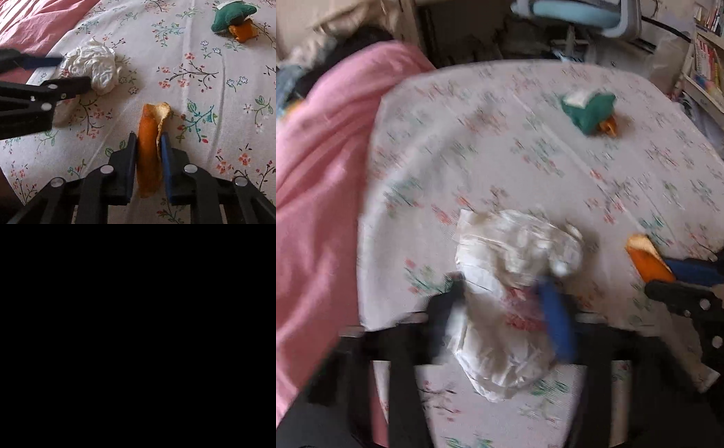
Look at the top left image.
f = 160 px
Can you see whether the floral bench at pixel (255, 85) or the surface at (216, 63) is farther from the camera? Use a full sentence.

Depth comparison of the floral bench at pixel (255, 85) and the surface at (216, 63): the farther is the surface at (216, 63).

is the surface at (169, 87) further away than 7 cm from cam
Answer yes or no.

Yes.

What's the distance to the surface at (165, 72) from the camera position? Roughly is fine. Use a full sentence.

Along the camera's viewing axis, the surface at (165, 72) is 16 cm out.

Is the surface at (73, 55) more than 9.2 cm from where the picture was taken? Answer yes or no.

Yes.

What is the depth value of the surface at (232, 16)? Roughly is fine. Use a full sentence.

The image puts the surface at (232, 16) at a depth of 13 cm.

